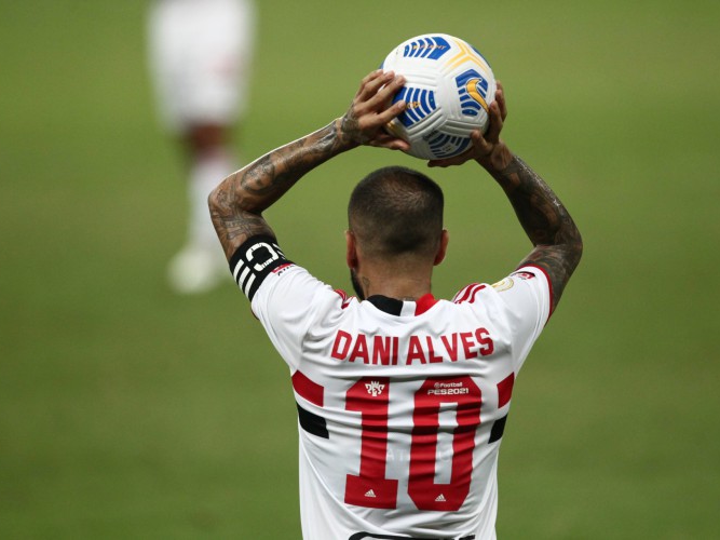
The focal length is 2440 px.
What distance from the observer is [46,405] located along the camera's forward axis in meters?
16.9

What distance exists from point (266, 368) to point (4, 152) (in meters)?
15.4

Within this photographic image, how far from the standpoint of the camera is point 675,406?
54.6 ft

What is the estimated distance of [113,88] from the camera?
4080 centimetres

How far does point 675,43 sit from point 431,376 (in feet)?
116

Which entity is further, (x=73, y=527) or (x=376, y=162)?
(x=376, y=162)

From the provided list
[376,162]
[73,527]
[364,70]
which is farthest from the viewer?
[364,70]

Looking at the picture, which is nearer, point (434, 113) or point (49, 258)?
point (434, 113)

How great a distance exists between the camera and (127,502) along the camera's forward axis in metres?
14.1

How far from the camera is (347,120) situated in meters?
7.63

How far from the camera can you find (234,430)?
53.0ft

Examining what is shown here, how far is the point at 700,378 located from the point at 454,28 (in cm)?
2773

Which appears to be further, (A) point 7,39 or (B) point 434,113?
(A) point 7,39

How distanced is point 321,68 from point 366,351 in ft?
115

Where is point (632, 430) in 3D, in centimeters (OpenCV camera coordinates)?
(178, 105, 1594)

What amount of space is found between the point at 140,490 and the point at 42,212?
1334cm

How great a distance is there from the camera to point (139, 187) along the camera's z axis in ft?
98.8

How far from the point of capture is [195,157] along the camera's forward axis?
23289 mm

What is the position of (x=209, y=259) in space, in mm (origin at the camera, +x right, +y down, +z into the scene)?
(-1433, -98, 23273)

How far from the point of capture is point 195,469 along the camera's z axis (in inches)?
594

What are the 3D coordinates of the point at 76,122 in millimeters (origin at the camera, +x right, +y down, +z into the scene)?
(-4246, -2204, 36458)

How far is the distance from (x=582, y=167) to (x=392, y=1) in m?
18.9

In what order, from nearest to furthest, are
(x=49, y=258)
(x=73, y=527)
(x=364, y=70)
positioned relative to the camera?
(x=73, y=527) → (x=49, y=258) → (x=364, y=70)
